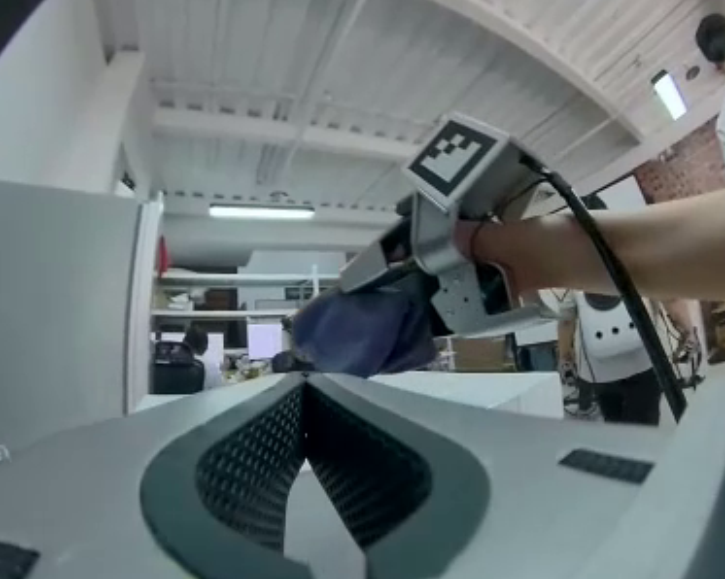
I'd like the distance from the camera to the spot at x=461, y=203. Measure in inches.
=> Estimated at 7.9 in.
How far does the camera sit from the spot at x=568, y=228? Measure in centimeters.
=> 17.7 cm, roughly.
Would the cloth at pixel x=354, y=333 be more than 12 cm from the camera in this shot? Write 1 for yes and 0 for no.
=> 1
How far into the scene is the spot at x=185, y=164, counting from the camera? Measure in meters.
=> Its depth is about 2.481 m.
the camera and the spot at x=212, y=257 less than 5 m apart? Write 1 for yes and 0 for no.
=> 1
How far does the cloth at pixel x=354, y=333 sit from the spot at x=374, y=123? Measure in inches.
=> roughly 107.3 in
